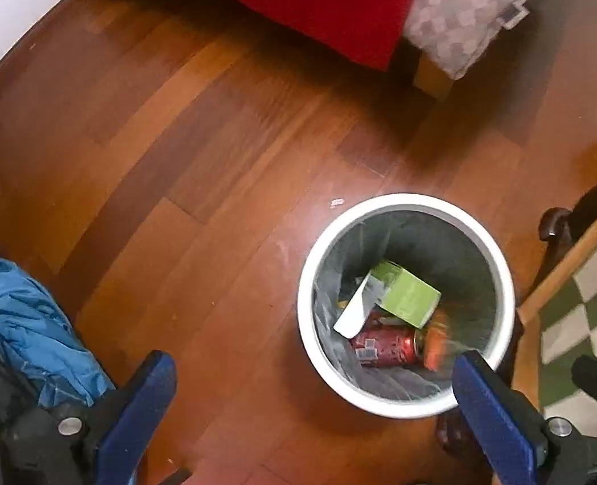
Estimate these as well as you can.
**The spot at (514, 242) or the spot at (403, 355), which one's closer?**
That's the spot at (403, 355).

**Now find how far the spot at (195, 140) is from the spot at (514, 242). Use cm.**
Approximately 74.6 cm.

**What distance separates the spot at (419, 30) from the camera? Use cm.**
That's 53.8 cm.

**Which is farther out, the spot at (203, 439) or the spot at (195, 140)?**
It would be the spot at (195, 140).

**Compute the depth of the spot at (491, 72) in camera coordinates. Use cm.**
The depth is 78.3 cm.

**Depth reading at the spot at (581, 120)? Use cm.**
Looks like 74.1 cm.

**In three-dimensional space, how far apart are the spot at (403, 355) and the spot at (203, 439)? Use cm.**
Estimated: 40.8 cm.

